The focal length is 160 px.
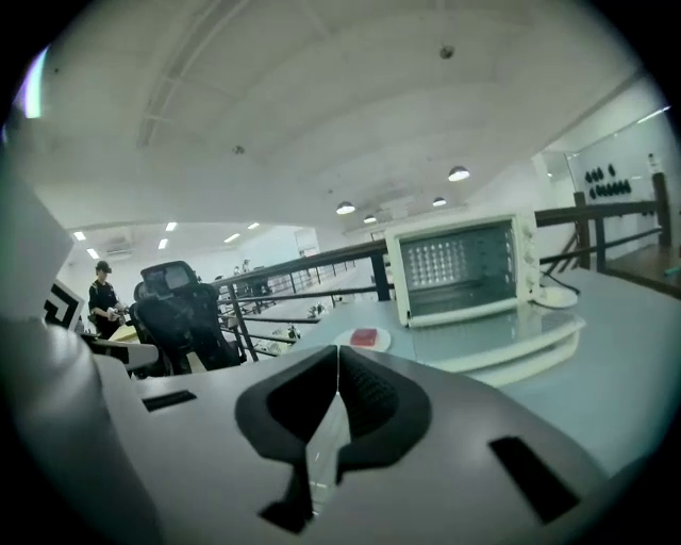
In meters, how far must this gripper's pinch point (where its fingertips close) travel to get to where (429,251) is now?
0.361

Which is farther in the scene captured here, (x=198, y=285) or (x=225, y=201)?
(x=225, y=201)

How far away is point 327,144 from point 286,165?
0.995 metres

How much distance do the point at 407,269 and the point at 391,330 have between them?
0.173 meters

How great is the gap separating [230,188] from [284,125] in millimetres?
1515

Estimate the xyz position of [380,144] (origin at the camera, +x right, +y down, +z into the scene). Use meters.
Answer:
(0.863, -2.848, 3.014)

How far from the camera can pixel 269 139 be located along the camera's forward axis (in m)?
2.286

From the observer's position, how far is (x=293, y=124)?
2127mm

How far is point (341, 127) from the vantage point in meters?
2.447

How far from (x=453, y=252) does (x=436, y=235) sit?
65 millimetres

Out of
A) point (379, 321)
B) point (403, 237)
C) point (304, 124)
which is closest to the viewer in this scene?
point (403, 237)

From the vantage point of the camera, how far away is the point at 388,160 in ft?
11.546

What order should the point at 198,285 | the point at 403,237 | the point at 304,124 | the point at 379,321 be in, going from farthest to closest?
1. the point at 304,124
2. the point at 198,285
3. the point at 379,321
4. the point at 403,237

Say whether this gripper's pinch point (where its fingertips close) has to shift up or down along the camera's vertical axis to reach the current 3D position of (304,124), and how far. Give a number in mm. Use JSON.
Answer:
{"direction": "up", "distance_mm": 2633}

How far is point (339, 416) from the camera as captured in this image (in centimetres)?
19.1

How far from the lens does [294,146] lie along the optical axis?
2638 mm

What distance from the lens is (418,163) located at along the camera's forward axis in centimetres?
357.4

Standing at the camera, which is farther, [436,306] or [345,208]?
[345,208]

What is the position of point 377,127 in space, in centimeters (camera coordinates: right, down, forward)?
(70.4, -287.7, 254.3)

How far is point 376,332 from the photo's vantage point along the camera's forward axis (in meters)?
0.397

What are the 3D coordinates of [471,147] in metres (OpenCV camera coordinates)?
(3.267, -3.104, 2.760)

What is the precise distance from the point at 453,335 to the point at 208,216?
11.698 ft

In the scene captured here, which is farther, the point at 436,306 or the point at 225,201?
the point at 225,201

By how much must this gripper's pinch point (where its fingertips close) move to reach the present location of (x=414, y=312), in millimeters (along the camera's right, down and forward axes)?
(194, 55, 280)

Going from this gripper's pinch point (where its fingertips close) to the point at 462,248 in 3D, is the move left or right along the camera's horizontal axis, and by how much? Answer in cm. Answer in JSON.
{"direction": "right", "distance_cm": 31.6}

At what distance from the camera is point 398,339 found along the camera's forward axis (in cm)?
36.8

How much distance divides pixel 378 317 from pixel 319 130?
11.208 ft
